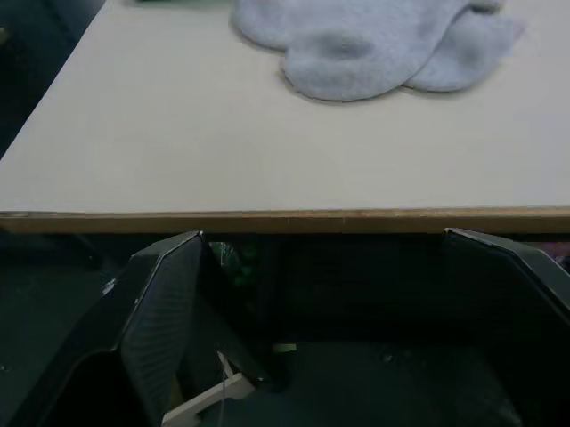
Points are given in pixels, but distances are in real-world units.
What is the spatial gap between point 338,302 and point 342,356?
154mm

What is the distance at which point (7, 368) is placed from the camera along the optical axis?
0.803m

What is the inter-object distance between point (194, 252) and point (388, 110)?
0.553 ft

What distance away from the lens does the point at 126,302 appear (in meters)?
0.065

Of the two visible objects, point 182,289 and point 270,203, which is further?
point 270,203

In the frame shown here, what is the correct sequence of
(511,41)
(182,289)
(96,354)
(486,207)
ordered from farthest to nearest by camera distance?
1. (511,41)
2. (486,207)
3. (182,289)
4. (96,354)

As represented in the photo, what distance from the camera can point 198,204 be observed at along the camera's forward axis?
19.8 cm

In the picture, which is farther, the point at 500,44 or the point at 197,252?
the point at 500,44

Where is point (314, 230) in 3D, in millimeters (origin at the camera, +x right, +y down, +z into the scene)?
(16, 10, 193)

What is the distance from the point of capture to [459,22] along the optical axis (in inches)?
10.30

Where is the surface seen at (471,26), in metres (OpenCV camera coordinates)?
(0.139, -0.139, 0.258)

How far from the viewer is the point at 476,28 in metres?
0.256

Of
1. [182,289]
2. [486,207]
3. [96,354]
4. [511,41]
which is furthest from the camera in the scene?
[511,41]

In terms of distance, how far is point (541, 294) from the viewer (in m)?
0.064

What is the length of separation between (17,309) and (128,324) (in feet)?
3.476

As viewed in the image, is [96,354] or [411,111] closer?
[96,354]

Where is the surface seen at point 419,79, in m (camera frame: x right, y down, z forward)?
(0.089, -0.088, 0.229)

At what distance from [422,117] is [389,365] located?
75.8 cm

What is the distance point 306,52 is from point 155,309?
244 millimetres

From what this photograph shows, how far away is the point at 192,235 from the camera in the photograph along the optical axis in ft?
0.335

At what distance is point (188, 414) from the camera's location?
720mm

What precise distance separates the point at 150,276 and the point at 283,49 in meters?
0.250

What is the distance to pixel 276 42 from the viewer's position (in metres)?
0.281
